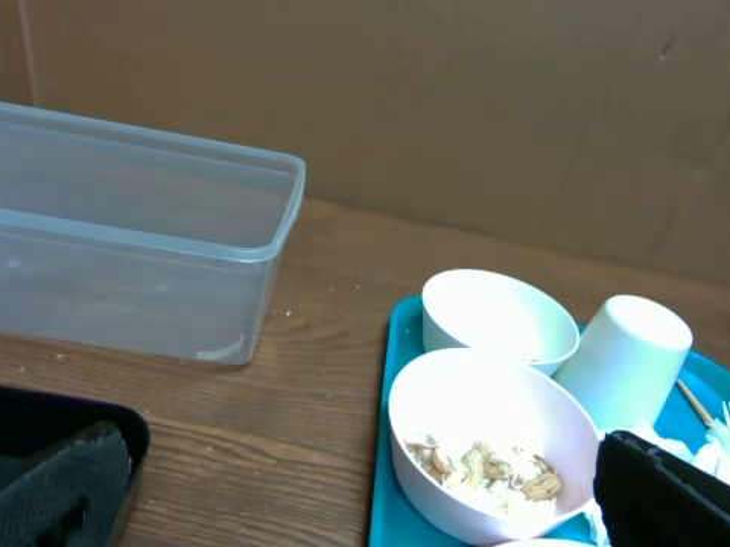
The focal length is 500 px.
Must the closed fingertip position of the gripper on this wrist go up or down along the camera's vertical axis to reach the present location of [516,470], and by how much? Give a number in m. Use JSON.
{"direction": "down", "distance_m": 0.080}

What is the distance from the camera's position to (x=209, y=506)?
0.823 ft

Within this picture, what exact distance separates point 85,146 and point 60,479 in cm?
42.7

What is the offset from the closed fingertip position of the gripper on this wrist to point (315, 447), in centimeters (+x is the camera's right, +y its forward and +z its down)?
(-2.8, 19.9, 7.0)

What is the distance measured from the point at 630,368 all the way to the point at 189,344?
0.289 metres

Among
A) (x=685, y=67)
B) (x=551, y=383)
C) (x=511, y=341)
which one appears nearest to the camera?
(x=551, y=383)

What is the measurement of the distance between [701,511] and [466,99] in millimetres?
525

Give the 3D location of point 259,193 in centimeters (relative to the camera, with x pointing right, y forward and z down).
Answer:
(-9.5, 44.3, -7.1)

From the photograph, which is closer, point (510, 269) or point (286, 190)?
point (286, 190)

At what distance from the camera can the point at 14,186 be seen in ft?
1.481

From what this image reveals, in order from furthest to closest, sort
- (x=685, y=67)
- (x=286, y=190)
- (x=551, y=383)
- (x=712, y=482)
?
(x=685, y=67)
(x=286, y=190)
(x=551, y=383)
(x=712, y=482)

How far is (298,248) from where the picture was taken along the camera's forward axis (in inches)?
19.62

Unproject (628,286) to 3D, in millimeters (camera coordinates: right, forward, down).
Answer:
(303, 567, 15)

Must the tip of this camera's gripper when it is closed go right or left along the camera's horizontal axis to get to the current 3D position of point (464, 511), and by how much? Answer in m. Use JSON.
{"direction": "right", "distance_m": 0.047}

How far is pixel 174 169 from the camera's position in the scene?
435mm

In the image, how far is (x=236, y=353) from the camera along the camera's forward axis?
1.095 feet

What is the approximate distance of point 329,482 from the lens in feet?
0.906

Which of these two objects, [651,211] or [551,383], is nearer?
[551,383]

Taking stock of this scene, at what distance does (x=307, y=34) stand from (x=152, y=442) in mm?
424

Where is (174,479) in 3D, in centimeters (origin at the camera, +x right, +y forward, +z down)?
(-10.1, 26.0, 10.9)

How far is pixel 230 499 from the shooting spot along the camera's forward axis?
0.843 ft

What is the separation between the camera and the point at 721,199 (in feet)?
1.889

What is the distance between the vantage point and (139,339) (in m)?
0.327

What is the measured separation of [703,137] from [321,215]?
0.433 metres

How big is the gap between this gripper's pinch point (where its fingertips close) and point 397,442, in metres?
0.162

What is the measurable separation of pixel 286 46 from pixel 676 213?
1.607ft

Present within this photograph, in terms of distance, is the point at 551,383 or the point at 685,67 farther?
the point at 685,67
